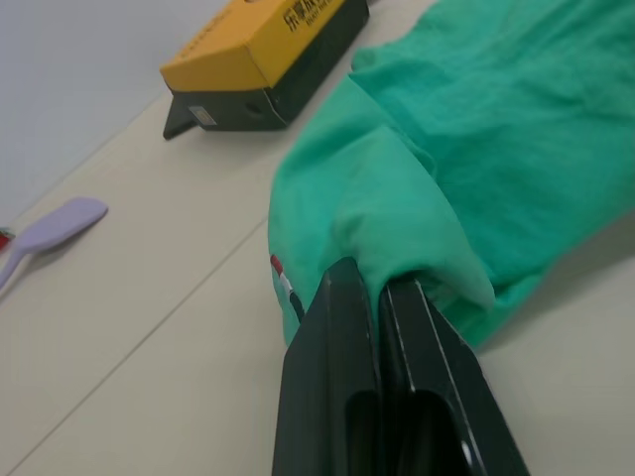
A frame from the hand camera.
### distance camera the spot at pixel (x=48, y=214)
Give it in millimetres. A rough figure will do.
483 millimetres

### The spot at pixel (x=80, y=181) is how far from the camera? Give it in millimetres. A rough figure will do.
545 millimetres

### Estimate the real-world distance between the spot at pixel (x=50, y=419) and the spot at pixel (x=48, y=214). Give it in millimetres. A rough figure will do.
311 millimetres

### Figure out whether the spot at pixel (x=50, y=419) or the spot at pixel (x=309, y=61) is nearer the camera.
the spot at pixel (x=50, y=419)

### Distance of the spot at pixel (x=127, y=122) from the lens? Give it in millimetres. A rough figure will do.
585 millimetres

